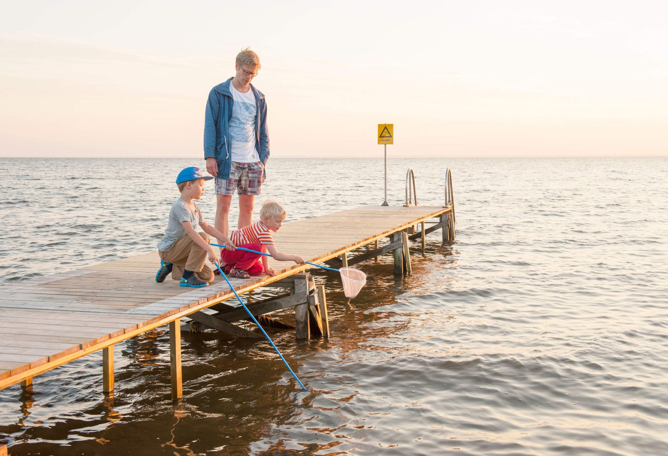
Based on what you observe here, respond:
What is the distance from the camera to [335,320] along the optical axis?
8125 millimetres

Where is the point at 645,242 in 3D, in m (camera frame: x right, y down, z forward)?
(8.01, 0.38, 15.41)

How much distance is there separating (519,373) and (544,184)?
4353 centimetres

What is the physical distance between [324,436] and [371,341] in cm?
254

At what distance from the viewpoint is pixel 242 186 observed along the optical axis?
6375mm

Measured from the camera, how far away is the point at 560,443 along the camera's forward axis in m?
4.57

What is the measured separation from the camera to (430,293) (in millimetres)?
9688

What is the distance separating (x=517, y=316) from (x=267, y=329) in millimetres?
3401

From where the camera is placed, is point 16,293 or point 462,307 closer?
point 16,293

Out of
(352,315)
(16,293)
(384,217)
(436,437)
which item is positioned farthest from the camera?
(384,217)

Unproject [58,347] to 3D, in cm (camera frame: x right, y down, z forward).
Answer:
(-177, 77, 385)

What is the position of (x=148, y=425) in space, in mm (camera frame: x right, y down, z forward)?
(-1467, 1563, 4738)

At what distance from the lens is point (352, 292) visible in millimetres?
6117

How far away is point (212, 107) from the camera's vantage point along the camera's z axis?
611cm

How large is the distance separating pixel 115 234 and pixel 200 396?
13.3m

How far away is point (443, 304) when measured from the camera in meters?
8.97

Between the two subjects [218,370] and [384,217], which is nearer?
[218,370]

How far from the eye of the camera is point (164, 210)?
25.2 metres

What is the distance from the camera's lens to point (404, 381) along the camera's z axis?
577cm

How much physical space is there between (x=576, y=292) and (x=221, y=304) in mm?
5710

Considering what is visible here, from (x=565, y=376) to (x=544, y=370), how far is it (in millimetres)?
214

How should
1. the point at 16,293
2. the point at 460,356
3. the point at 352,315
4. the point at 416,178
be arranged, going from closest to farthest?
the point at 16,293, the point at 460,356, the point at 352,315, the point at 416,178

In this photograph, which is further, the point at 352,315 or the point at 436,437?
the point at 352,315
